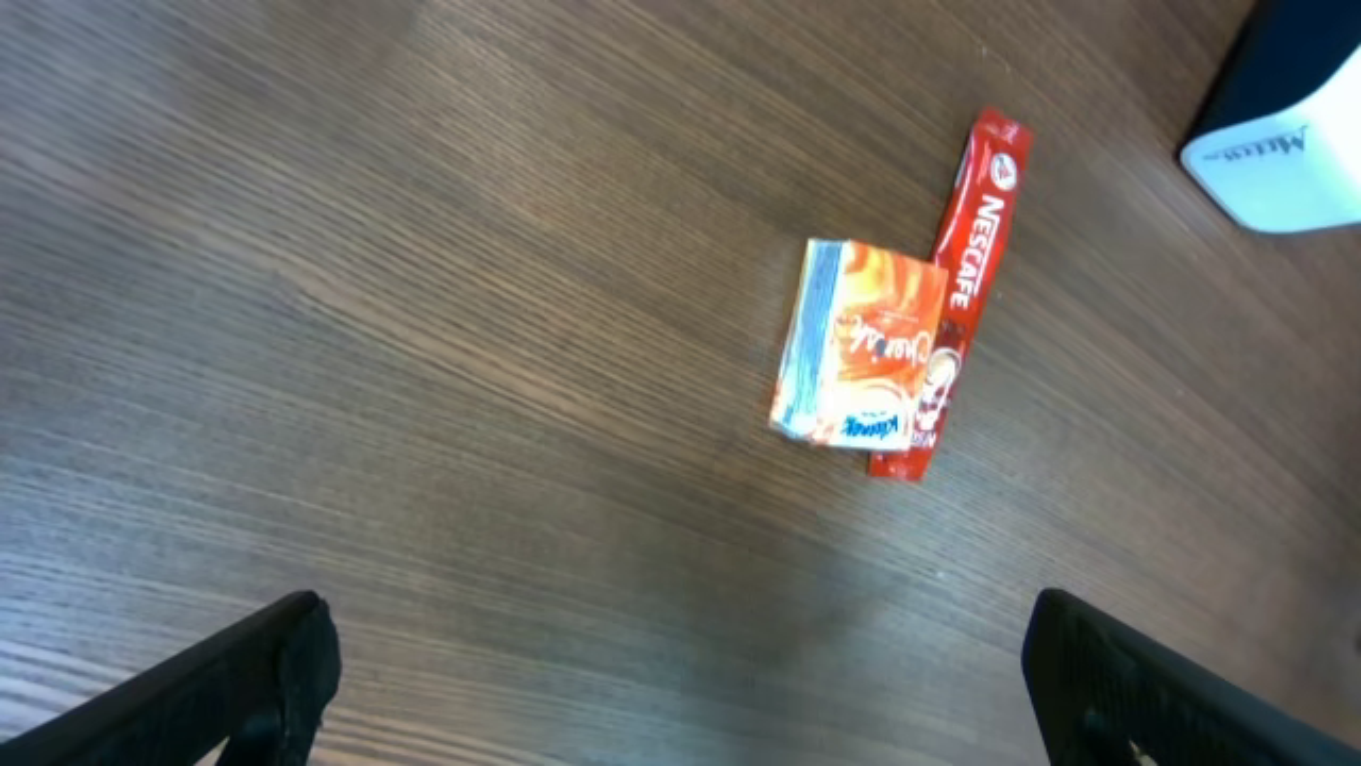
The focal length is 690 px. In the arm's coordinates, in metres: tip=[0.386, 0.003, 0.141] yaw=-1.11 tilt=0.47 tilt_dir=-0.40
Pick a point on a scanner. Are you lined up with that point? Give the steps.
Scanner: at (1287, 158)
Where the gripper would land: (517, 415)
Offset right in the picture ≈ 0.330 m
Offset up in the picture ≈ 0.103 m
Picture right, in the arm's axes = (cos(yaw), sin(yaw)) = (cos(-1.11), sin(-1.11)) = (0.445, -0.896)
Picture up, in the arm's axes = (-sin(yaw), cos(yaw)) = (0.896, 0.445)
Move = offset right × picture right + offset up × picture up = 0.330 × (0.445, -0.896) + 0.103 × (0.896, 0.445) = (0.239, -0.250) m
Target = tip + move = (0.386, 0.003) + (0.239, -0.250) = (0.625, -0.247) m
Distance to move = √(0.239² + (-0.250)²) = 0.346 m
Lined up (within 0.02 m)? 0.346 ≥ 0.02, so no
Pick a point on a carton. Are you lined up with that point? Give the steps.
Carton: at (855, 339)
Where the gripper would land: (517, 415)
Offset right in the picture ≈ 0.116 m
Offset up in the picture ≈ 0.026 m
Picture right, in the arm's axes = (cos(yaw), sin(yaw)) = (cos(-1.11), sin(-1.11)) = (0.445, -0.896)
Picture up, in the arm's axes = (-sin(yaw), cos(yaw)) = (0.896, 0.445)
Move = offset right × picture right + offset up × picture up = 0.116 × (0.445, -0.896) + 0.026 × (0.896, 0.445) = (0.075, -0.092) m
Target = tip + move = (0.386, 0.003) + (0.075, -0.092) = (0.461, -0.089) m
Distance to move = √(0.075² + (-0.092)²) = 0.119 m
Lined up (within 0.02 m)? 0.119 ≥ 0.02, so no
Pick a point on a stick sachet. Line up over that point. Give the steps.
Stick sachet: at (962, 254)
Where the gripper would land: (517, 415)
Offset right in the picture ≈ 0.181 m
Offset up in the picture ≈ 0.059 m
Picture right, in the arm's axes = (cos(yaw), sin(yaw)) = (cos(-1.11), sin(-1.11)) = (0.445, -0.896)
Picture up, in the arm's axes = (-sin(yaw), cos(yaw)) = (0.896, 0.445)
Move = offset right × picture right + offset up × picture up = 0.181 × (0.445, -0.896) + 0.059 × (0.896, 0.445) = (0.133, -0.136) m
Target = tip + move = (0.386, 0.003) + (0.133, -0.136) = (0.519, -0.133) m
Distance to move = √(0.133² + (-0.136)²) = 0.190 m
Lined up already (within 0.02 m)? 0.190 ≥ 0.02, so no
